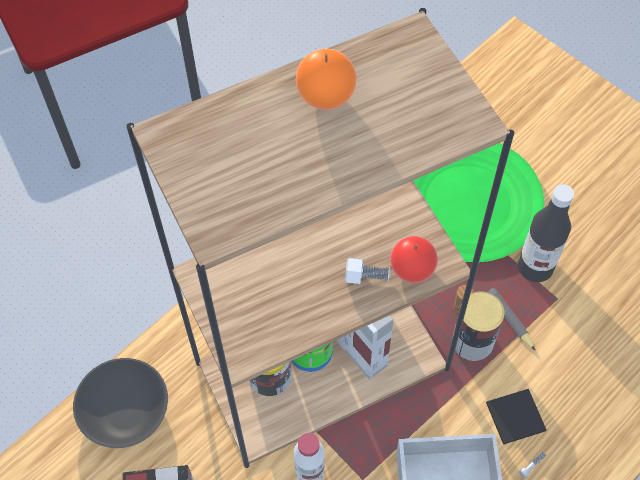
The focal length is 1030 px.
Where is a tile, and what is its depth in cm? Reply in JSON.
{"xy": [516, 416], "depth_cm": 157.7}
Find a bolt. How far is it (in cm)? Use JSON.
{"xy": [362, 271], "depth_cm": 131.1}
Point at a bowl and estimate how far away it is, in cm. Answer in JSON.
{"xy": [120, 403], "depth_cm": 159.3}
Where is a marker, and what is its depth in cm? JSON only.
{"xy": [513, 320], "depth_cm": 164.4}
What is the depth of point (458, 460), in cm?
154.7
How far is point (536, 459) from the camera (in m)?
1.539
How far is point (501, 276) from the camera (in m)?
1.700
